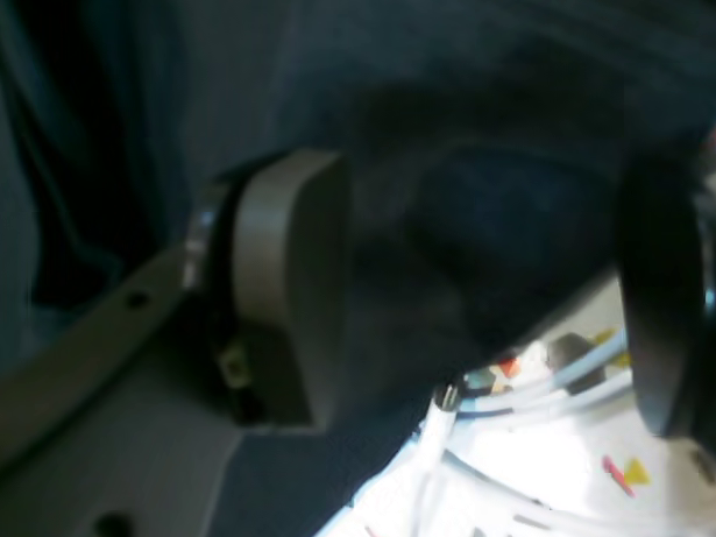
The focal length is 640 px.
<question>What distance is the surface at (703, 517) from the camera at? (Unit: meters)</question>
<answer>about 0.121 m</answer>
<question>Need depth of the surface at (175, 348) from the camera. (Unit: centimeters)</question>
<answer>about 8.3 cm</answer>
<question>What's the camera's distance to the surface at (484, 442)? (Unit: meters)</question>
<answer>about 0.157 m</answer>
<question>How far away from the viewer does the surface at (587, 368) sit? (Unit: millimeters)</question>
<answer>about 131 mm</answer>
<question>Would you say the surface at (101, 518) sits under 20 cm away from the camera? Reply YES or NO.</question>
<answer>YES</answer>
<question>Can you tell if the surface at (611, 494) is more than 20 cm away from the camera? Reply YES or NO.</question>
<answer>NO</answer>
